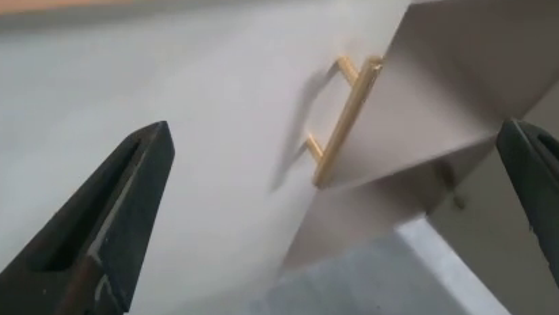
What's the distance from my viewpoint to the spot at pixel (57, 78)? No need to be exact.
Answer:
About 0.18 meters.
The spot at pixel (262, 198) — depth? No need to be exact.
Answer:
About 0.41 meters.
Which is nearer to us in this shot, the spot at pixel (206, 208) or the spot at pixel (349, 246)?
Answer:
The spot at pixel (206, 208).
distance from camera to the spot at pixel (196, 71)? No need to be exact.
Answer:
About 0.23 meters.
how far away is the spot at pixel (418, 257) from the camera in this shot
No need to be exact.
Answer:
About 0.98 meters.
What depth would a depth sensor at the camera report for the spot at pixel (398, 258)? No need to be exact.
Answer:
About 0.97 meters.
